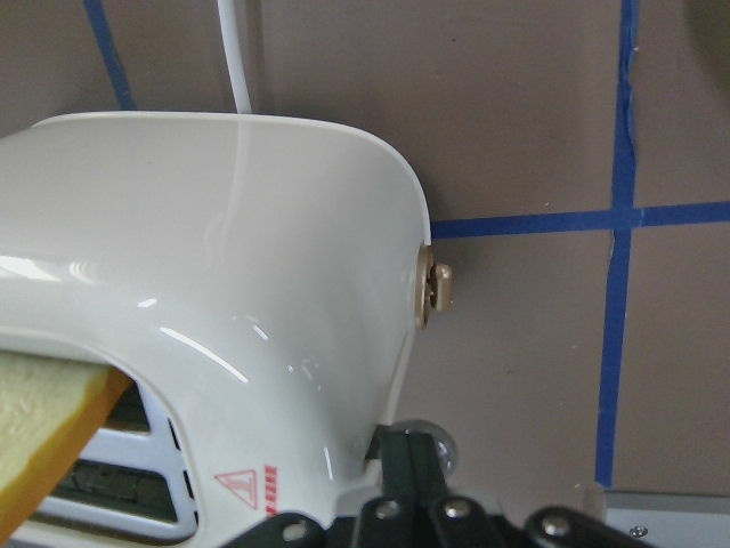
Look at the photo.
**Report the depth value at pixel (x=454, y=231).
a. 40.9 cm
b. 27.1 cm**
b

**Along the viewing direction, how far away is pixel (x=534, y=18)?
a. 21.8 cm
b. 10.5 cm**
a

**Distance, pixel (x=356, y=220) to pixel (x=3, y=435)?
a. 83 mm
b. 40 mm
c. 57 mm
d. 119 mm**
d

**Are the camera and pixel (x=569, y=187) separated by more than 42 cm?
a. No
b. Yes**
a

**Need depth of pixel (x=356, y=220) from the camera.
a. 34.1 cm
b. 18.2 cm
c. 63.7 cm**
b

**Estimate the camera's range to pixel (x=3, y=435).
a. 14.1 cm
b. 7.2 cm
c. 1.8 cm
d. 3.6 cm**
a

